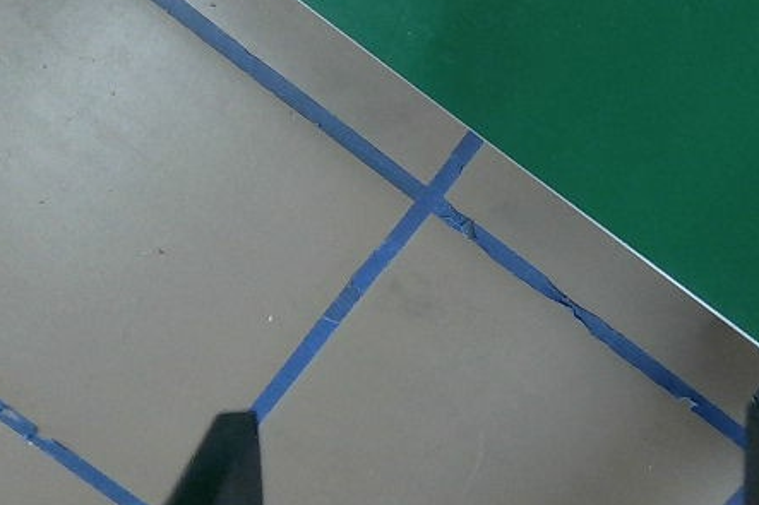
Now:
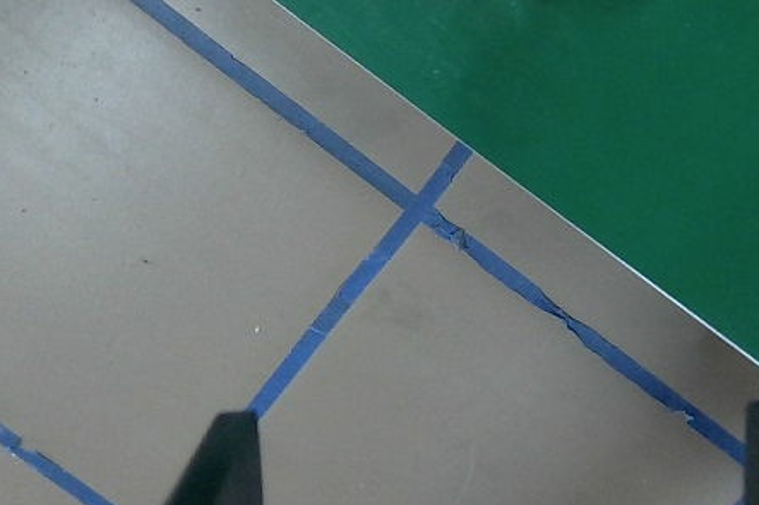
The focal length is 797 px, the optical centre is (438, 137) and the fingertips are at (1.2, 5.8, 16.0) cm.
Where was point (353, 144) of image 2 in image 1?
[365, 137]
